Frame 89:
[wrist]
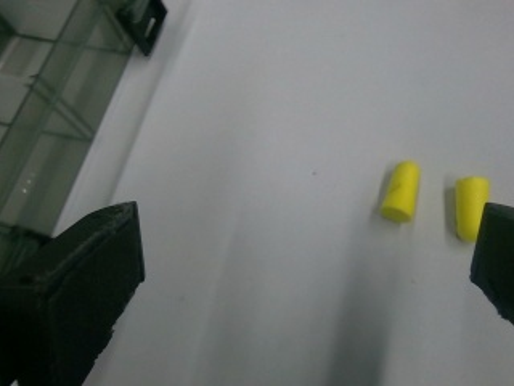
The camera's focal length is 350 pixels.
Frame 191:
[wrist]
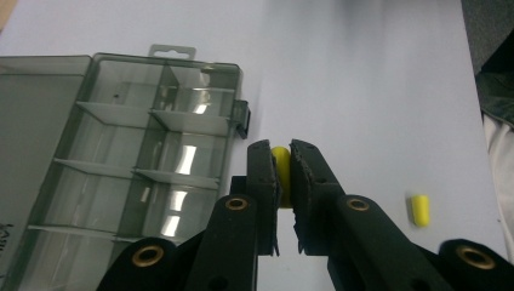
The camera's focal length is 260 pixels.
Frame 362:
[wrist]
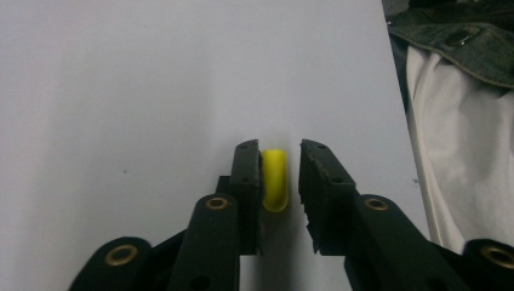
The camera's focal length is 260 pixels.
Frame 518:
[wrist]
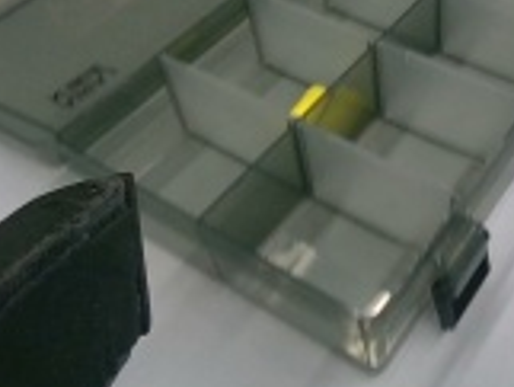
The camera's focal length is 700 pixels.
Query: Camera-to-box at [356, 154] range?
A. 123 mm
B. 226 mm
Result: B
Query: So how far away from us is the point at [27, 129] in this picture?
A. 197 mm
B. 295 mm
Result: B
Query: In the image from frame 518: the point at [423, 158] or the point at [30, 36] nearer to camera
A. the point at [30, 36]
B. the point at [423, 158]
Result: B
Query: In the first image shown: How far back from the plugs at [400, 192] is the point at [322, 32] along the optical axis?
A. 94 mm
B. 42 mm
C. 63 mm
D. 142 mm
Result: B
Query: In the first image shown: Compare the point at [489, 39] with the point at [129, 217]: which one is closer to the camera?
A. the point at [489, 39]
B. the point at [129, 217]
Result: B
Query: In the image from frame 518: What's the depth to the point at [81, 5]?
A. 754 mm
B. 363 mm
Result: B
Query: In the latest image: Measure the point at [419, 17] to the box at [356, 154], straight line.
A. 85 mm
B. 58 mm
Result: A
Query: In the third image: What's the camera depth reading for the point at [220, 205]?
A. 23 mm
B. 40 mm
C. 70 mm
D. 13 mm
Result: C
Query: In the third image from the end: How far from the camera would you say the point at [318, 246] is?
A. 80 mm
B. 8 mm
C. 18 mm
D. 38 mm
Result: A
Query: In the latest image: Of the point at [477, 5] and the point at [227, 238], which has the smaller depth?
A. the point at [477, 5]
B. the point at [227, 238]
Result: B
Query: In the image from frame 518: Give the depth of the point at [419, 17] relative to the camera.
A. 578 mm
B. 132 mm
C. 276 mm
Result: C
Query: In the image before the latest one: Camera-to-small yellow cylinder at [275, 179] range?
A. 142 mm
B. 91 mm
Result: B
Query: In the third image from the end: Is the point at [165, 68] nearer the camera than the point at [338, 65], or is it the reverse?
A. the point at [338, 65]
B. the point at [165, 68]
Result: B
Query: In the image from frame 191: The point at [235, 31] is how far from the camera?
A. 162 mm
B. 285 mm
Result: B
